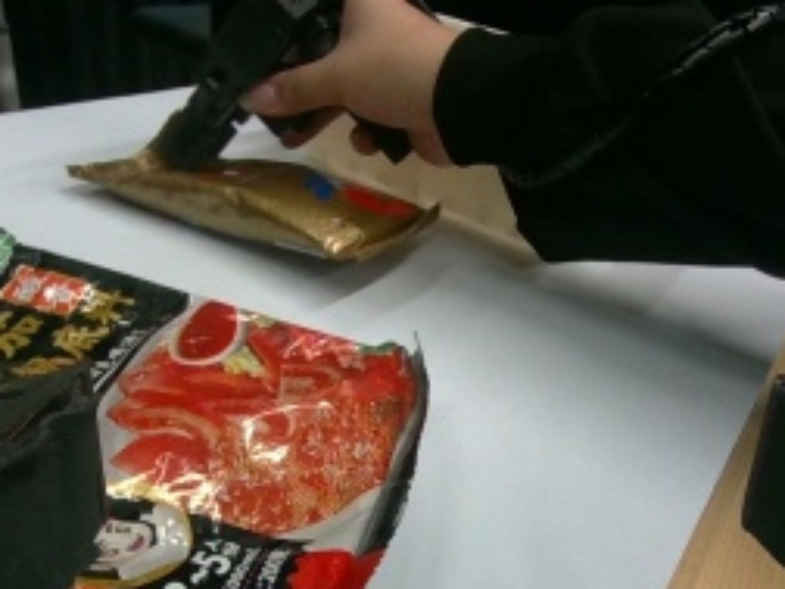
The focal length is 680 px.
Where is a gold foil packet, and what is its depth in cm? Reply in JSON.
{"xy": [275, 204], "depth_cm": 34.5}
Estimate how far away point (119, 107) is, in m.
0.521
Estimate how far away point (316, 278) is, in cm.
34.4
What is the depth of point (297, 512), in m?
0.177
